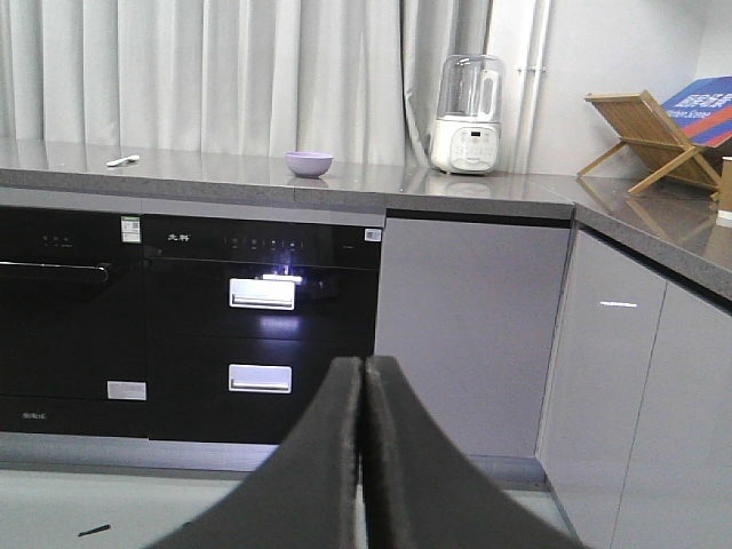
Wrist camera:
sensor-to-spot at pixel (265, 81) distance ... 1.94 metres
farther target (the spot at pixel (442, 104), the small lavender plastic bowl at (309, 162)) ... The spot at pixel (442, 104)
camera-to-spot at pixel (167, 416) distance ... 1.56 metres
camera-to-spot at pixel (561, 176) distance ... 1.95 metres
